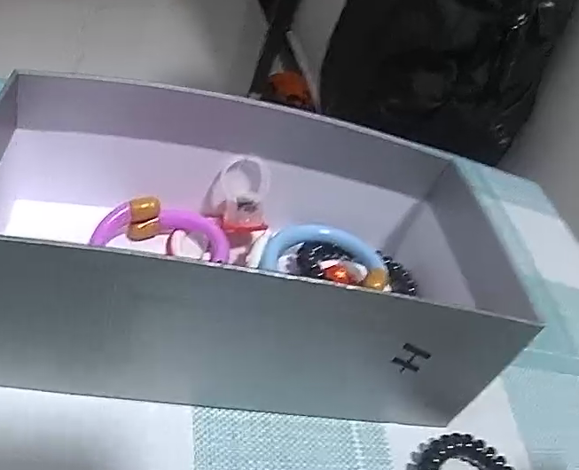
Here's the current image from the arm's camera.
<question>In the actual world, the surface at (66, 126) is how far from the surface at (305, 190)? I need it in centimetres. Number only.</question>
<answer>10.1</answer>
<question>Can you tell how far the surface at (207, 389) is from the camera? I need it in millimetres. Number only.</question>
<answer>163</answer>
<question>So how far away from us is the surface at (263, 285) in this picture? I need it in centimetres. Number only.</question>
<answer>13.5</answer>
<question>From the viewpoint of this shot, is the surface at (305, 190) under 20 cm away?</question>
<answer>No</answer>
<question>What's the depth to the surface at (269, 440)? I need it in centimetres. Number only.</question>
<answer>16.9</answer>
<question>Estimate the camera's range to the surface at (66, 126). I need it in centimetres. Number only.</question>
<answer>19.8</answer>
